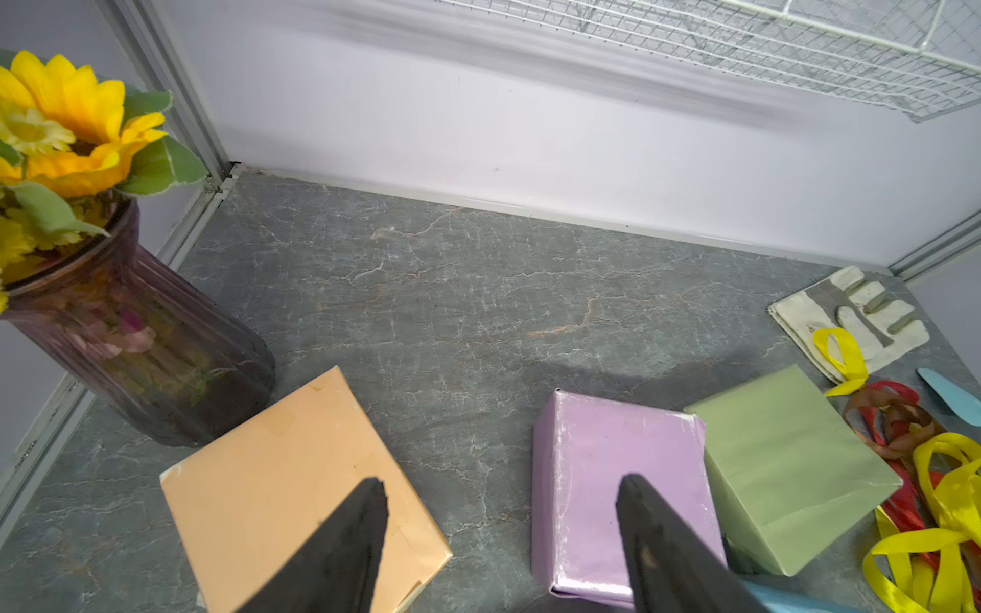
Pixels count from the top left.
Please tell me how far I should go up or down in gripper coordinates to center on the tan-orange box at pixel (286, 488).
The gripper's vertical error to the tan-orange box at pixel (286, 488), expressed in its own frame, is 13.4 cm down.
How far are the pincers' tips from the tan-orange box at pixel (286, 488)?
The tan-orange box at pixel (286, 488) is 22.4 cm away.
